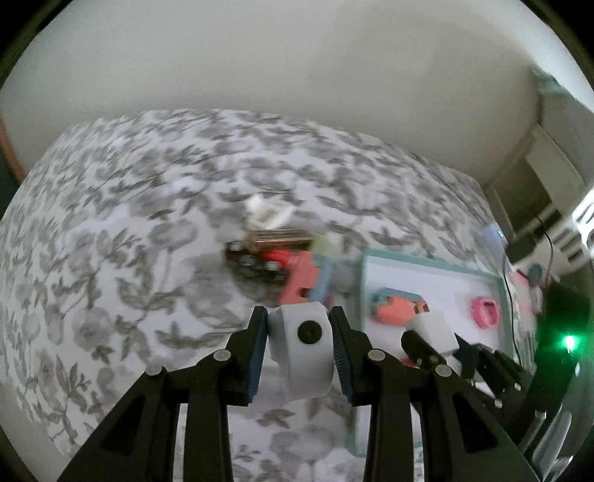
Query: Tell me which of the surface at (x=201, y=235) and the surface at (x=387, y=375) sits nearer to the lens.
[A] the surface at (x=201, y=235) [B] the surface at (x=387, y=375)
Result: [B] the surface at (x=387, y=375)
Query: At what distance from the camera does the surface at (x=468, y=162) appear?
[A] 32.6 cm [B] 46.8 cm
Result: [B] 46.8 cm
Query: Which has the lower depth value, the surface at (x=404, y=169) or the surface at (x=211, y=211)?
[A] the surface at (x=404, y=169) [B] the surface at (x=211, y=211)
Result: [B] the surface at (x=211, y=211)
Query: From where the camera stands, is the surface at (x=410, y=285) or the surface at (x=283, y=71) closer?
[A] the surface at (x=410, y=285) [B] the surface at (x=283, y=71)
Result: [A] the surface at (x=410, y=285)
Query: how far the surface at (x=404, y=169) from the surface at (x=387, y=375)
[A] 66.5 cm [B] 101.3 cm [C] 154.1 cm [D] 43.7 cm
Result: [D] 43.7 cm
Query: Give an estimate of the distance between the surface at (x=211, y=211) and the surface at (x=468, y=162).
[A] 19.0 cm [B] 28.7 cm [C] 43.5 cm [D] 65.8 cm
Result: [D] 65.8 cm
